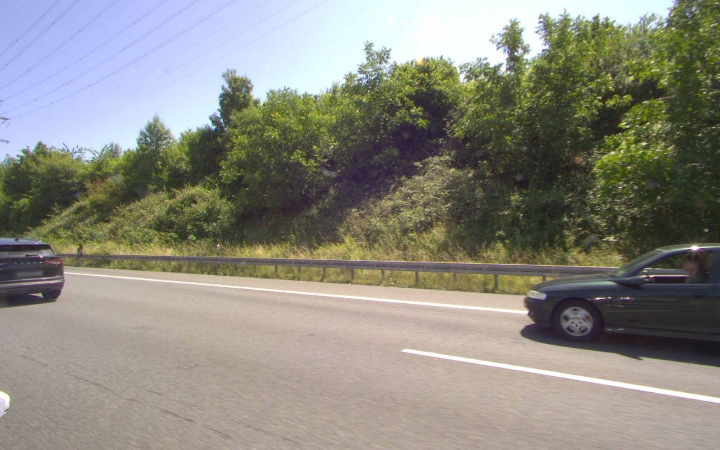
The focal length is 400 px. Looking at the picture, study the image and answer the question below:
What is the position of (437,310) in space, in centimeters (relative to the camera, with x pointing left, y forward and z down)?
(-167, 860, 178)

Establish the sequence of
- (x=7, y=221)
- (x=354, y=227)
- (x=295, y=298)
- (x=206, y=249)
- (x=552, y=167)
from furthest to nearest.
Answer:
(x=7, y=221)
(x=206, y=249)
(x=354, y=227)
(x=552, y=167)
(x=295, y=298)

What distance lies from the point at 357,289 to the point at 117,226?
96.2 ft

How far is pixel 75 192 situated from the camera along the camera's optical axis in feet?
164

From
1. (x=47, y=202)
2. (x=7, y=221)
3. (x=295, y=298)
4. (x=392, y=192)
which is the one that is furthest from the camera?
(x=7, y=221)

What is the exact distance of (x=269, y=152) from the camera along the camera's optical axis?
24.4 metres

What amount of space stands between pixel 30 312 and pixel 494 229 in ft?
47.3

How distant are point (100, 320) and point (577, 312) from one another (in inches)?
329

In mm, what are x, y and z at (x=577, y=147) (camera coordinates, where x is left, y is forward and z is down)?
(-9026, 16737, -3078)

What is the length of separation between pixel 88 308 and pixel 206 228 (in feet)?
55.1

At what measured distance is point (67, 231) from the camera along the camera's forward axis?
126ft

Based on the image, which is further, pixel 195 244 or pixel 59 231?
pixel 59 231

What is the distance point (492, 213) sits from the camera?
16.2 m

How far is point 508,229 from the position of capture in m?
15.7

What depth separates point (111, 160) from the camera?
4971cm

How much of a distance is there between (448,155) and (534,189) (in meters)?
6.35

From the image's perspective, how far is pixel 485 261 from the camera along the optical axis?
14.4m

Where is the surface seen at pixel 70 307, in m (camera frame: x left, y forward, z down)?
(6.71, 9.45, 1.84)

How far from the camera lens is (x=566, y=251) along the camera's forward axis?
14263 mm

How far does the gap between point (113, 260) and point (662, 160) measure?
27891 millimetres

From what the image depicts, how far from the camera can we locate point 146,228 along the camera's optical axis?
2765 centimetres

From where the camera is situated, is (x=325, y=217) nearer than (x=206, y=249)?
Yes

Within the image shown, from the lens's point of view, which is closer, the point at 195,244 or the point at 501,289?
the point at 501,289
